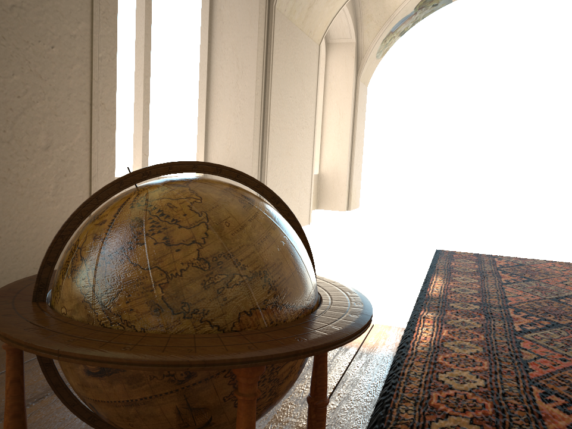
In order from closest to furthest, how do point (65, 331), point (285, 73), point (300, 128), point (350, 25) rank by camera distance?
1. point (65, 331)
2. point (285, 73)
3. point (300, 128)
4. point (350, 25)

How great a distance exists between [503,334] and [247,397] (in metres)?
3.98

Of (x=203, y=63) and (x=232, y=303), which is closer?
(x=232, y=303)

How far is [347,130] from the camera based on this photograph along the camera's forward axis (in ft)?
54.5

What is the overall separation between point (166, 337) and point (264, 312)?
29 cm

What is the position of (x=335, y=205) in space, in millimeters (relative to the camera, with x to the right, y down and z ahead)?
(1601, -285, 16922)

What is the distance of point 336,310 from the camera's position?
1719 mm

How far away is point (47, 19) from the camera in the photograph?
4.50 metres

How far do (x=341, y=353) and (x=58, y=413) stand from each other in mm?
2064

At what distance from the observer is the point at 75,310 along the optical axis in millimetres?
1493

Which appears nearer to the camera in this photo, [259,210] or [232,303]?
[232,303]

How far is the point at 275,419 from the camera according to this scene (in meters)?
2.98

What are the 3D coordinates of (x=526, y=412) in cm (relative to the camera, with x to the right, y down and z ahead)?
(146, 120, 318)

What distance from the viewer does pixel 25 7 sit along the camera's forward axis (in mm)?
4269

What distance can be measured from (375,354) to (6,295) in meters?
3.02

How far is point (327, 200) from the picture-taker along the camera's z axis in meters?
17.0

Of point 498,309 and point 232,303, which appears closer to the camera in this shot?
point 232,303

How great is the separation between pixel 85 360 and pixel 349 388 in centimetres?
251

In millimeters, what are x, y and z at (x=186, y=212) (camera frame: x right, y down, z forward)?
(-294, -5, 1553)

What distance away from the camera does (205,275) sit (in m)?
1.45

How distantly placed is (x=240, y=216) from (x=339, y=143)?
50.5 ft

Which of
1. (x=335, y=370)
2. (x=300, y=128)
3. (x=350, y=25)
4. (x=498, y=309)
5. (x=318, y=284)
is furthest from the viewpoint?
(x=350, y=25)

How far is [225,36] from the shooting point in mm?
9257
